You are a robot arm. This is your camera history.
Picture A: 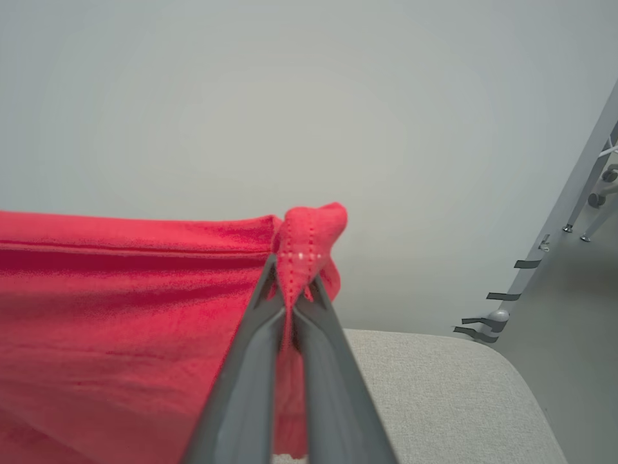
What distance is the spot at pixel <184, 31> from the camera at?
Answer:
436 millimeters
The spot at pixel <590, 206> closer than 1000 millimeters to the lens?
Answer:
no
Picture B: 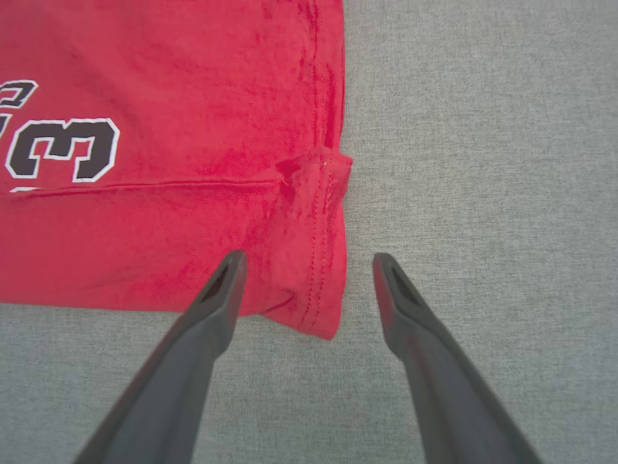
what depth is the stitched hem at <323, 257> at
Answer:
146 millimeters
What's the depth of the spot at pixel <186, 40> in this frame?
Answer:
207 millimeters
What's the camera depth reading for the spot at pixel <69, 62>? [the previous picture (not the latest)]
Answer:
470 millimeters
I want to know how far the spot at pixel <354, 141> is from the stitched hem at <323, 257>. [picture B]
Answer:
78 millimeters
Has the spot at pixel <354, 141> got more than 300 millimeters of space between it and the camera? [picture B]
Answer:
no
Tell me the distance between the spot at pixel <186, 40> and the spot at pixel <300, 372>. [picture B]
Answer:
222 millimeters
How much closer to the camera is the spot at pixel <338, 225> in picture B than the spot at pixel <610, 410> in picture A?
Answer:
747 millimeters
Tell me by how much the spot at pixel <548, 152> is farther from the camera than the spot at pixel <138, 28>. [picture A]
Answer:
75 millimeters
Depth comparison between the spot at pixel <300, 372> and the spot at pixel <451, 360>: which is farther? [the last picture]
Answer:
the spot at pixel <300, 372>
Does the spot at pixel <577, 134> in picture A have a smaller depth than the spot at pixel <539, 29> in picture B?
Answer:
no
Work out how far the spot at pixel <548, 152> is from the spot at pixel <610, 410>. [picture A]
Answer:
869 millimeters
